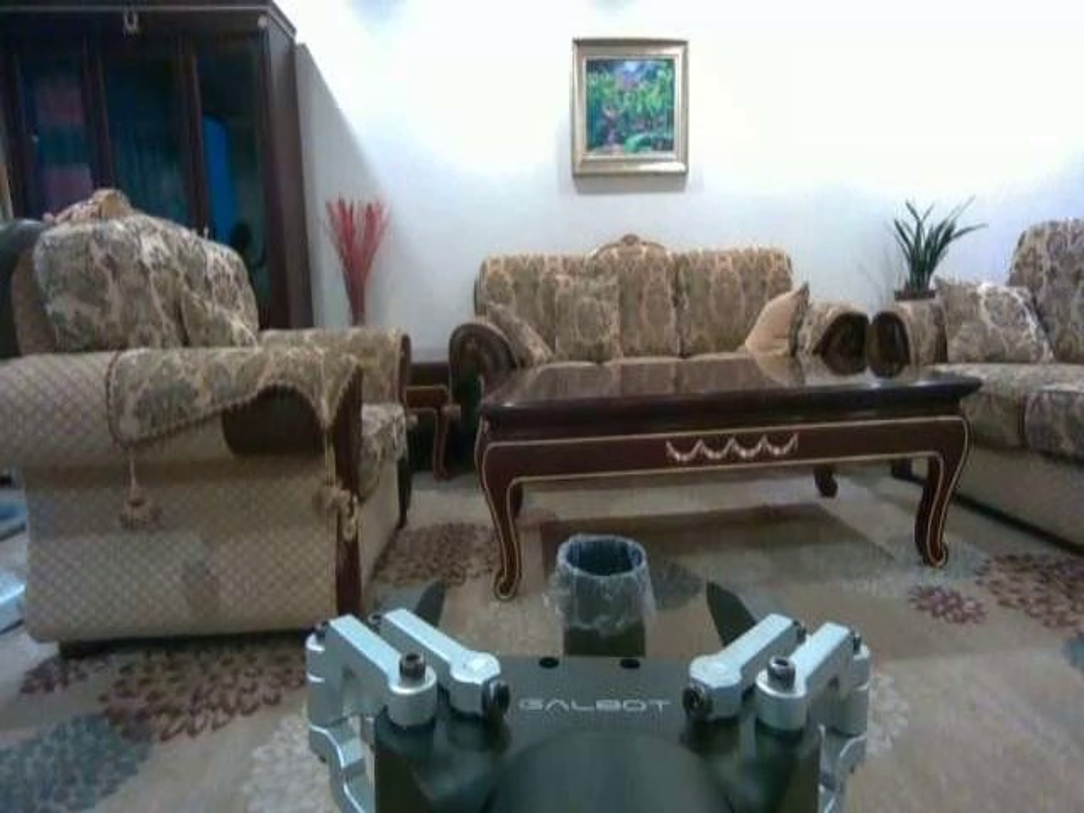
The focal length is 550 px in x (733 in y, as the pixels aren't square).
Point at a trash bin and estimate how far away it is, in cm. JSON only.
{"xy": [603, 586], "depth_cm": 125.7}
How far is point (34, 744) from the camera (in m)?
1.262
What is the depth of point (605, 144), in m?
3.590
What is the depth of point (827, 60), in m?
3.576
